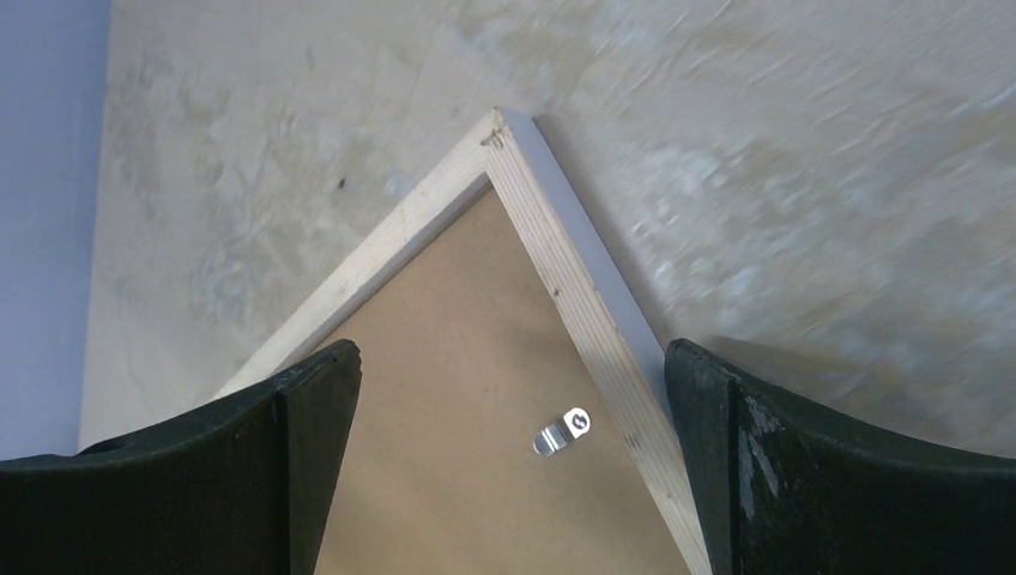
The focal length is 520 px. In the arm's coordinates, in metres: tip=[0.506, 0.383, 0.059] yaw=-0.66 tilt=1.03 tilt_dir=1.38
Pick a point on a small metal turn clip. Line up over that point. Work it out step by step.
Small metal turn clip: at (569, 425)
Spot straight below the gripper: (566, 340)
Error right in the picture ≈ 0.001 m
Error up in the picture ≈ -0.029 m
Picture right, in the arm's axes = (cos(yaw), sin(yaw)) = (cos(-0.66), sin(-0.66)) = (0.790, -0.613)
Picture up, in the arm's axes = (-sin(yaw), cos(yaw)) = (0.613, 0.790)
Move = error right · picture right + error up · picture up = 0.001 · (0.790, -0.613) + (-0.029) · (0.613, 0.790) = (-0.017, -0.024) m
New position = tip + move = (0.506, 0.383) + (-0.017, -0.024) = (0.489, 0.359) m
Length of the move = √((-0.017)² + (-0.024)²) = 0.029 m
Lined up before the move (within 0.02 m)? 0.029 ≥ 0.02, so no
